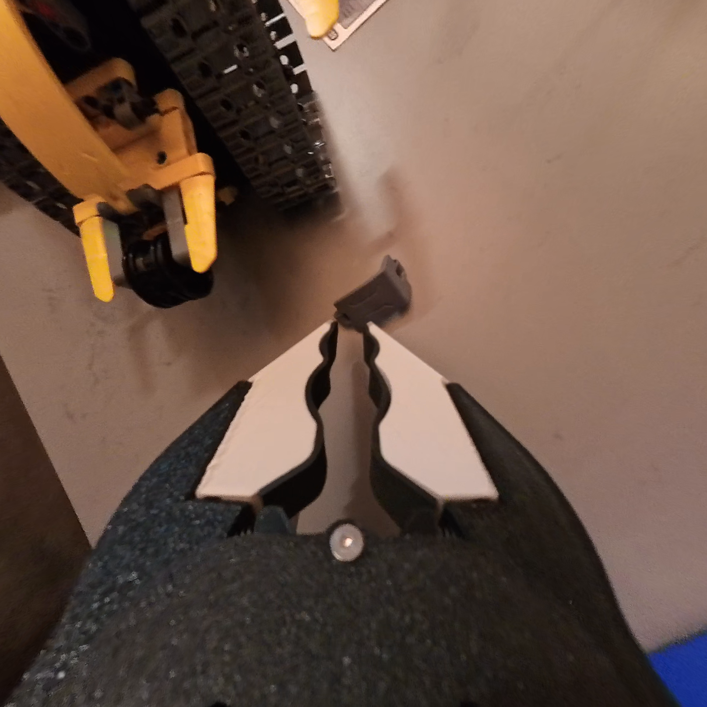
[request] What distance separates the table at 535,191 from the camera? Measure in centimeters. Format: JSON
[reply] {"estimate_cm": 15.6}
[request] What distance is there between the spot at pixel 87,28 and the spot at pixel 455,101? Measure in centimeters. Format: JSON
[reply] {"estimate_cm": 16.6}
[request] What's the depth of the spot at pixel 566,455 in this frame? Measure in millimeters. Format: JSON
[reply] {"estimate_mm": 144}
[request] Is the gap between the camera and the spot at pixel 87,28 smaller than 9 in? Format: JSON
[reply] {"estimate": true}
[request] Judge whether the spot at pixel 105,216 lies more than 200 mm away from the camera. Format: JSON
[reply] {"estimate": false}
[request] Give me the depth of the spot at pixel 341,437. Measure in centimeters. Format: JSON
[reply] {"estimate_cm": 17.1}
